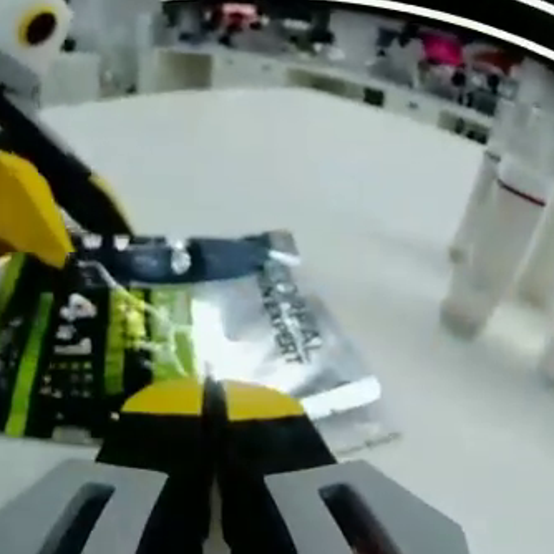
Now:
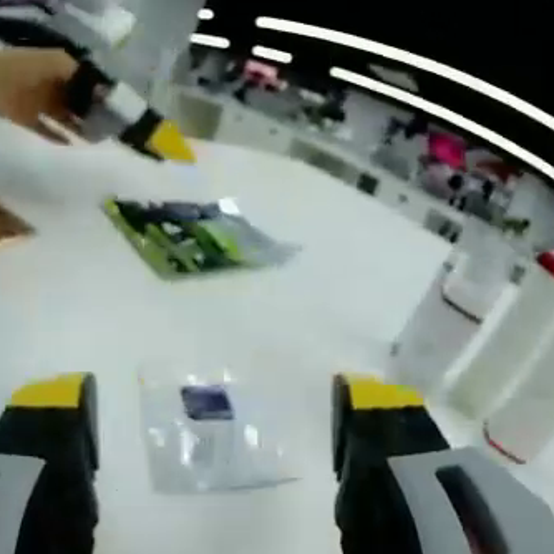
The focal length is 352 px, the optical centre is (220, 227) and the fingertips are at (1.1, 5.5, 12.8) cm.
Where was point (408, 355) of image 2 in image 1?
[481, 253]
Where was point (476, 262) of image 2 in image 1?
[527, 142]
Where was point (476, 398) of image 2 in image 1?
[545, 289]
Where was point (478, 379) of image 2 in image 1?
[543, 268]
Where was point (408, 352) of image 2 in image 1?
[480, 249]
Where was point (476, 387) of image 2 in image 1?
[543, 277]
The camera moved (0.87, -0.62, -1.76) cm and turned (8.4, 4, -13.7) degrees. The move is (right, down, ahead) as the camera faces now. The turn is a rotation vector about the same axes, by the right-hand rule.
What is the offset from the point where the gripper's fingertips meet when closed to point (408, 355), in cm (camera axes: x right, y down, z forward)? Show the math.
In image 1: (481, 253)
Lens distortion: too large to triangulate
Depth by eye ≈ 16.2 cm
Right of the camera ≈ 10.2 cm
Down from the camera ≈ 7.0 cm
Offset = (right, down, depth) - fingertips = (10.2, 7.0, 16.2) - (1.1, 5.5, 12.8) = (9.1, 1.5, 3.4) cm
Between the fingers? no
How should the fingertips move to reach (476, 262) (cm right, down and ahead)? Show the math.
In image 1: (527, 142)
Lens distortion: too large to triangulate
Depth by eye ≈ 14.1 cm
Right of the camera ≈ 12.8 cm
Down from the camera ≈ 1.8 cm
Offset = (right, down, depth) - fingertips = (12.8, 1.8, 14.1) - (1.1, 5.5, 12.8) = (11.7, -3.7, 1.3) cm
Between the fingers? no
